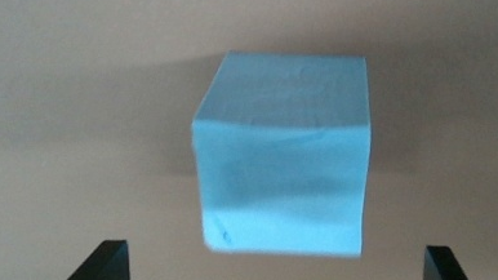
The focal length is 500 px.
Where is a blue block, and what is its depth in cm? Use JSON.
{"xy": [283, 120], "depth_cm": 17.1}
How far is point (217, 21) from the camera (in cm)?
20.9
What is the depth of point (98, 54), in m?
0.22
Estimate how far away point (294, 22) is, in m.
0.21
